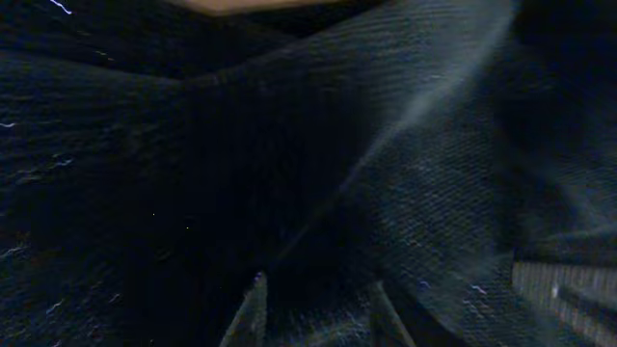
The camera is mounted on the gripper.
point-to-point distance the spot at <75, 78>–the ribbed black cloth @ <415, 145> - 166 mm
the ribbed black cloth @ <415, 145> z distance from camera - 180 mm
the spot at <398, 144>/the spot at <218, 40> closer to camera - the spot at <218, 40>
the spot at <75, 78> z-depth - 126 mm
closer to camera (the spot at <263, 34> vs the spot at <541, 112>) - the spot at <263, 34>
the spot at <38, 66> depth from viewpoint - 122 mm
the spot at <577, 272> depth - 110 mm
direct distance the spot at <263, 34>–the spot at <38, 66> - 94 mm
